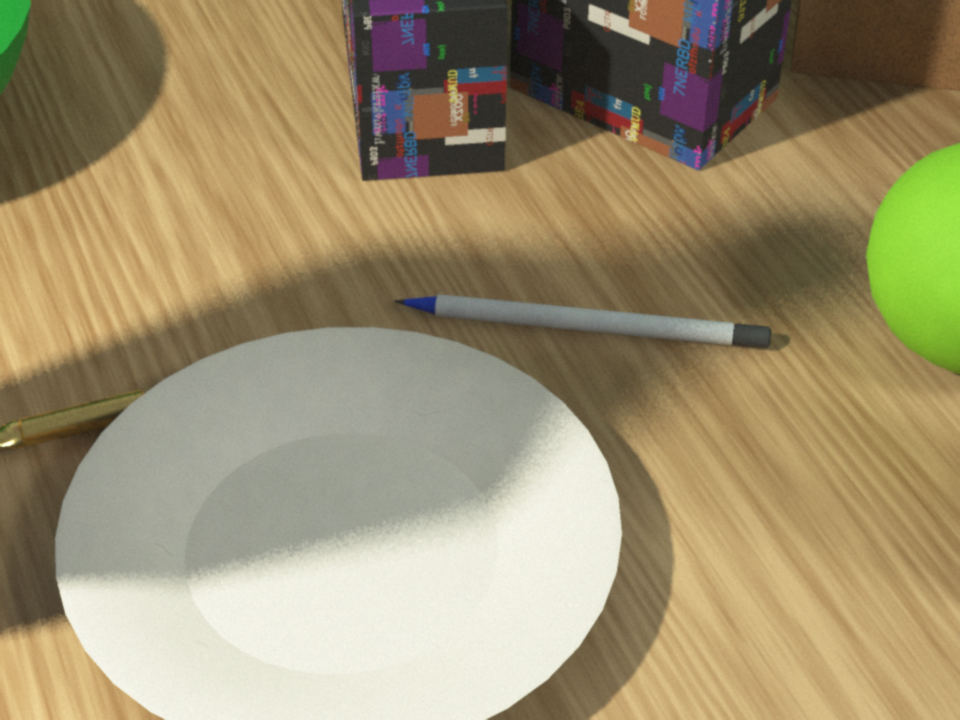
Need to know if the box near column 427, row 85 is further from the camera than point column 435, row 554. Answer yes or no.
yes
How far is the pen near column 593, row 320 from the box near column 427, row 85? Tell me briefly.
About 4.6 in apart.
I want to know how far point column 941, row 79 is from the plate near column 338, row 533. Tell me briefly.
Estimated: 13.7 in.
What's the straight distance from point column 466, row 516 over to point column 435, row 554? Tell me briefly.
Around 0.7 in, point to point.
